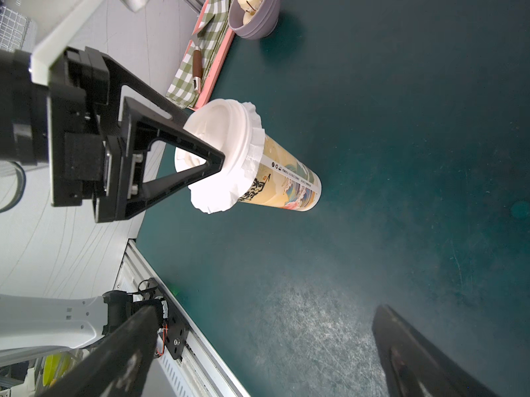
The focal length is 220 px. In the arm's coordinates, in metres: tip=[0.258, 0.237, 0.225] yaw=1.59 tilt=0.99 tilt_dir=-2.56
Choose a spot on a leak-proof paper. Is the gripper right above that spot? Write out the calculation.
Leak-proof paper: at (255, 151)
Where the gripper would land: (378, 295)
Offset right in the image ≈ -0.041 m
Offset up in the image ≈ 0.111 m
Image right, in the arm's axes = (cos(yaw), sin(yaw)) = (cos(1.59), sin(1.59)) = (-0.019, 1.000)
Image up, in the arm's axes = (-sin(yaw), cos(yaw)) = (-1.000, -0.019)
Move = offset right * image right + offset up * image up = -0.041 * (-0.019, 1.000) + 0.111 * (-1.000, -0.019) = (-0.110, -0.043) m
Goal = tip + move = (0.258, 0.237) + (-0.110, -0.043) = (0.148, 0.194) m
Distance to move = sqrt((-0.110)^2 + (-0.043)^2) = 0.118 m
Lined up (within 0.02 m)? 0.118 >= 0.02, so no
